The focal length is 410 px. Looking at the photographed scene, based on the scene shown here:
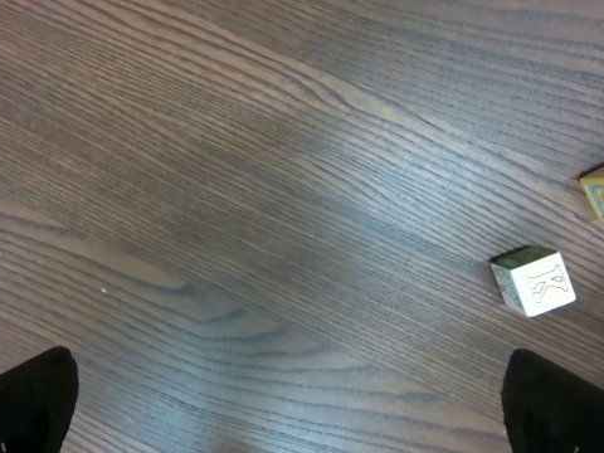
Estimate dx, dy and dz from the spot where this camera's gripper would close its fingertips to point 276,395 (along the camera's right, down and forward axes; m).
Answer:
(-0.013, 0.082, 0.183)

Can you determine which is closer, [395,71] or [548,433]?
[548,433]

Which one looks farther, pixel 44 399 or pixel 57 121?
pixel 57 121

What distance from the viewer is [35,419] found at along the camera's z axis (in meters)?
0.073

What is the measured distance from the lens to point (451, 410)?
0.910ft

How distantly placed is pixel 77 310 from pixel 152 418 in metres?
0.092

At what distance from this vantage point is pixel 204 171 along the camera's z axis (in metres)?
0.267

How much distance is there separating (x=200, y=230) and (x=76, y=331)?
0.114 m

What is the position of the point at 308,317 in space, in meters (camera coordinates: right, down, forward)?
(0.004, 0.061, 0.274)

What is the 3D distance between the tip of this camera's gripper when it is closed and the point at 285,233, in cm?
17.7

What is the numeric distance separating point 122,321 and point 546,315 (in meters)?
0.283

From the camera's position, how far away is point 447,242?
269 mm

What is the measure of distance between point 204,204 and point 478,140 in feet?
0.595

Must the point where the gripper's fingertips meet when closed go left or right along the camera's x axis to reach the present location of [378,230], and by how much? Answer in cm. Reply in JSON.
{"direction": "right", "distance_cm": 5.4}

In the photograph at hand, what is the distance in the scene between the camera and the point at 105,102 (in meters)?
0.264

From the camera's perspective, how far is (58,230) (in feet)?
0.890

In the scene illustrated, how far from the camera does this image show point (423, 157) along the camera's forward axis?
26.5cm

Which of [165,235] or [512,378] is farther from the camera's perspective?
[165,235]

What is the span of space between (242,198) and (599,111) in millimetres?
231

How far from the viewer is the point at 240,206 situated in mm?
269

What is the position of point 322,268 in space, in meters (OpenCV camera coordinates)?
(0.013, 0.028, 0.271)

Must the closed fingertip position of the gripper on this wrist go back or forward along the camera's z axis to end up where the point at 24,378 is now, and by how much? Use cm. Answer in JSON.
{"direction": "back", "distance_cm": 2.2}

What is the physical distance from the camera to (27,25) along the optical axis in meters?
0.261

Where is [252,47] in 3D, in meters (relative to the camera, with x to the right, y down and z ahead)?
(-0.032, -0.115, 0.261)

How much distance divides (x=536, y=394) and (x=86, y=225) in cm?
27.3
